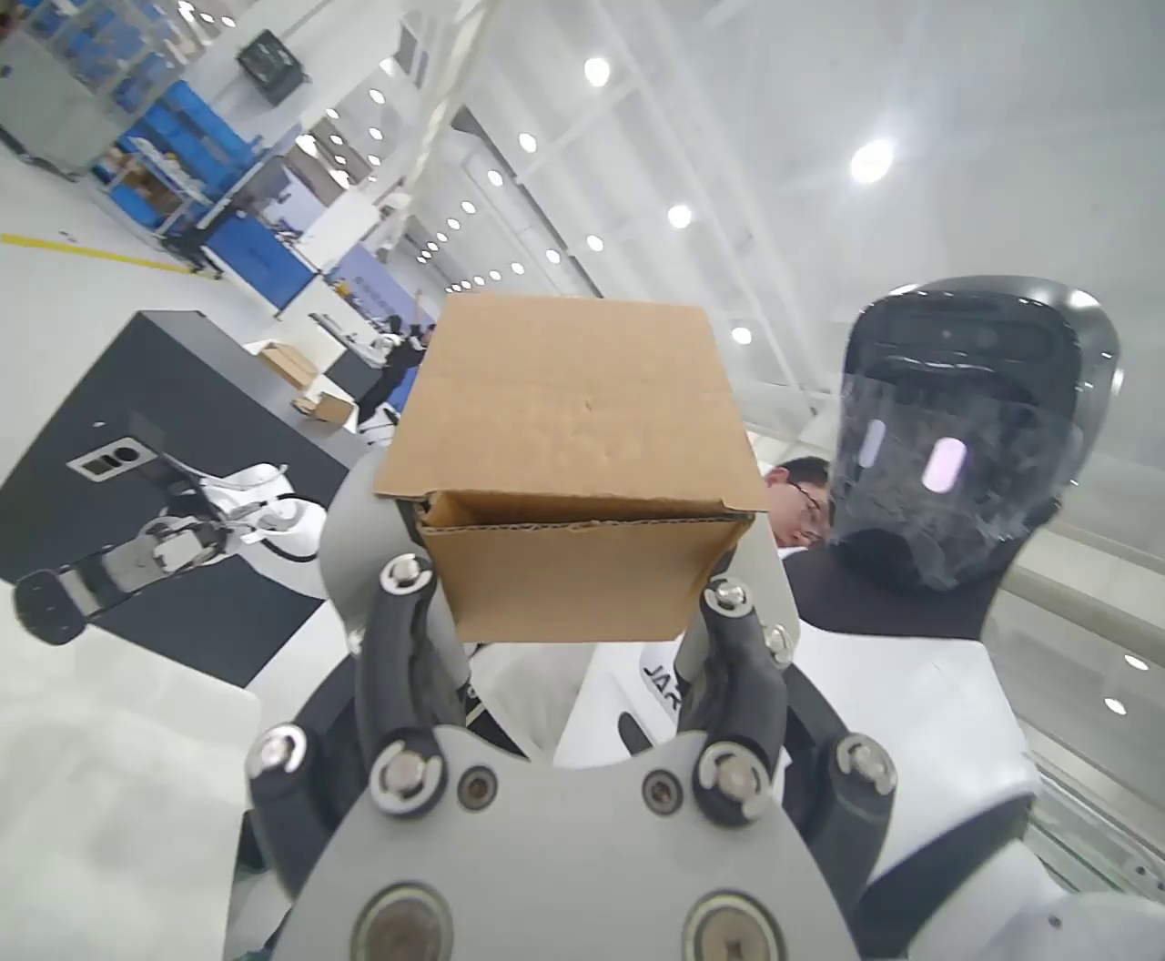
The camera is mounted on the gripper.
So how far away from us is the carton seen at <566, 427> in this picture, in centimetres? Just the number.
10.2
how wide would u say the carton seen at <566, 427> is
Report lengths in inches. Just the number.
3.3
